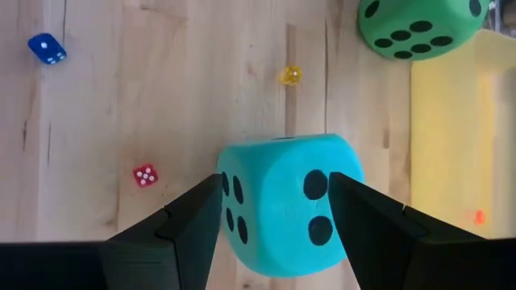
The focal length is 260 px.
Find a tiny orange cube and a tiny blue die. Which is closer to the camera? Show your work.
Tiny orange cube: at (291, 75), depth ≈ 23.0 cm
Tiny blue die: at (45, 47), depth ≈ 15.6 cm
Comparison: 15.6 < 23.0
Answer: tiny blue die
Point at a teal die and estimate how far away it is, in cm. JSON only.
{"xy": [275, 170], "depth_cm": 14.7}
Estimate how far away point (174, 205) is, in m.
0.077
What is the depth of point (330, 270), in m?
0.262
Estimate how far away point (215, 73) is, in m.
0.213
